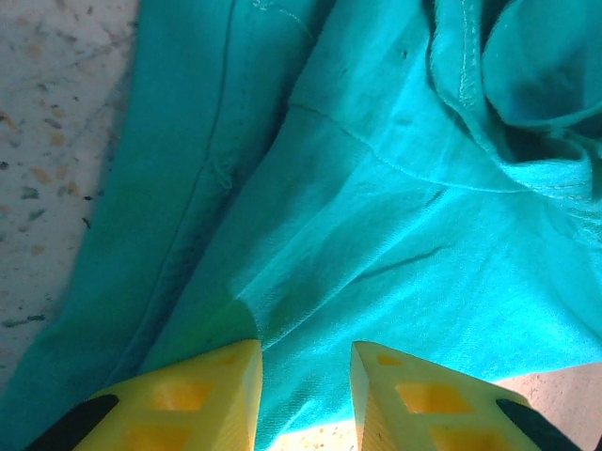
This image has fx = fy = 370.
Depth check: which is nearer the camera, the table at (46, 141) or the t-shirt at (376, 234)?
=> the table
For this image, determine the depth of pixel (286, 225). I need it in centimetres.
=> 8 cm, roughly.
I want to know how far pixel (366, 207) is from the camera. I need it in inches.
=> I'd estimate 4 in.
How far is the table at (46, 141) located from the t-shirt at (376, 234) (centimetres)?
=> About 7 cm apart.
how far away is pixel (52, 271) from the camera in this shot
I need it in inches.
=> About 3 in from the camera.
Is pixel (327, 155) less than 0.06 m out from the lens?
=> Nope
